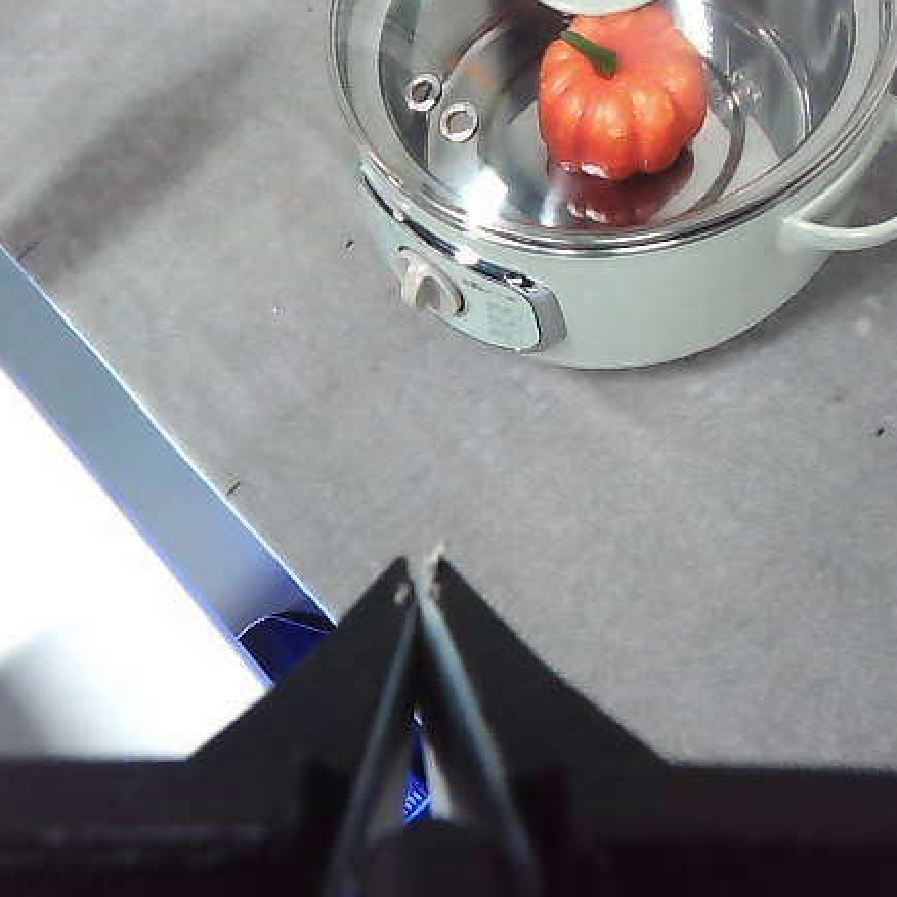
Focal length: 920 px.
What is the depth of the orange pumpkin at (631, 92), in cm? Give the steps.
Actual span: about 7.5 cm
Edge pixels: (539, 108), (705, 81)
Apparent span = sqrt((705 - 539)^2 + (108 - 81)^2) = 168 px
Distance from the camera = focal length * actual span / apparent span = 920 * 7.5 / 168 = 41.1 cm
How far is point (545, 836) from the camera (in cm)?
6.5
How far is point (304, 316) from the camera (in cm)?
53.1
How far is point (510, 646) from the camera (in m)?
0.101
